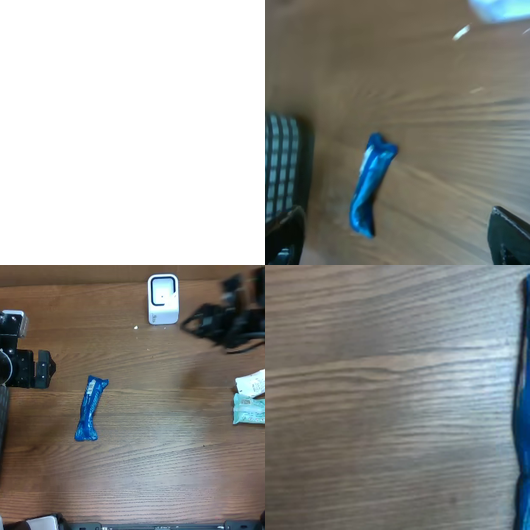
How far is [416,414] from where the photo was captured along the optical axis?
1.280ft

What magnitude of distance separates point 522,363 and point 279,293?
0.580ft

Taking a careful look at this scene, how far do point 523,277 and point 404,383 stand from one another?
11.3 centimetres

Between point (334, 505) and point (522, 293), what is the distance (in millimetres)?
197

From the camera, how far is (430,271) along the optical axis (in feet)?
1.278

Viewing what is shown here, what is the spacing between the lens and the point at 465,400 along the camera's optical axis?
15.25 inches

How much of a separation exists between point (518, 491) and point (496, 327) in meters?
0.116

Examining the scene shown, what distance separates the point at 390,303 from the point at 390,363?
0.138 feet

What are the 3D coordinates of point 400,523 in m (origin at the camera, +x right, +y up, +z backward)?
(0.004, -0.087, -0.392)

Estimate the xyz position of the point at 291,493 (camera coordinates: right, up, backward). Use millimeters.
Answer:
(-71, -65, -398)

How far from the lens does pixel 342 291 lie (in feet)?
1.294

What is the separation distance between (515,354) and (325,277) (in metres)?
0.144

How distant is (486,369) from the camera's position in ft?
1.267

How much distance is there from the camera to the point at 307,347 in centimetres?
39.6

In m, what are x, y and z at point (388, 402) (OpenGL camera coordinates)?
(-0.005, -0.003, -0.392)

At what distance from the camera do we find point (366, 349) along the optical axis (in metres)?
0.393

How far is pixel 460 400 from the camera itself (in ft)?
1.272

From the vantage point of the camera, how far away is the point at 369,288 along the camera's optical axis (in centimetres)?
39.3
